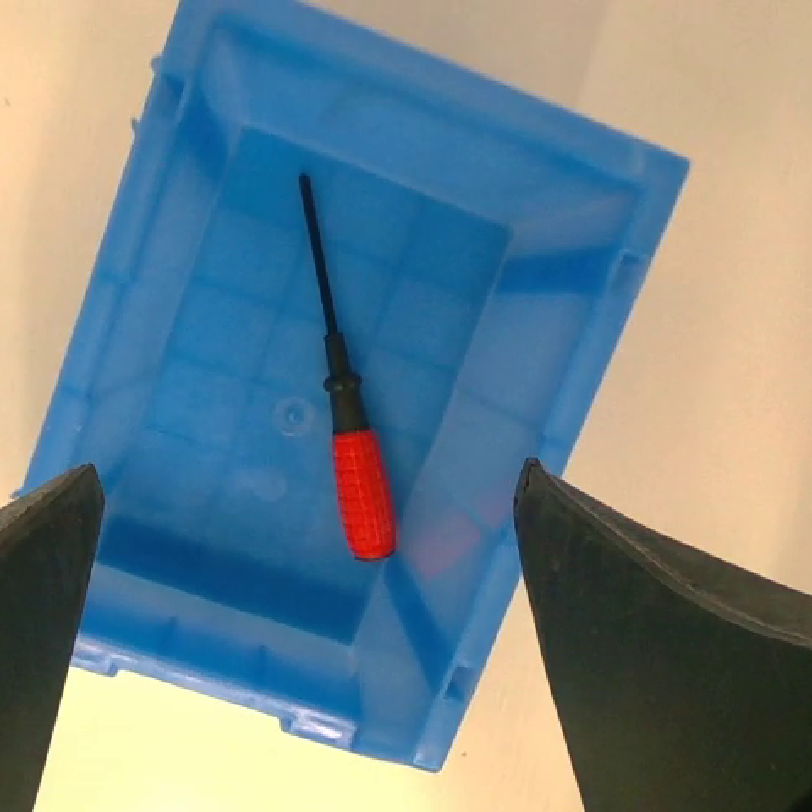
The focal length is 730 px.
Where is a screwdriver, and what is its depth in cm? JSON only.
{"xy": [364, 499], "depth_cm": 31.3}
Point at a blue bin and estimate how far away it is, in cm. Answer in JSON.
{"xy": [494, 203], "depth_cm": 29.4}
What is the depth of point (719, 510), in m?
0.342
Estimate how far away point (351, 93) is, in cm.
22.7
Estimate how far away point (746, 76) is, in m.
0.315
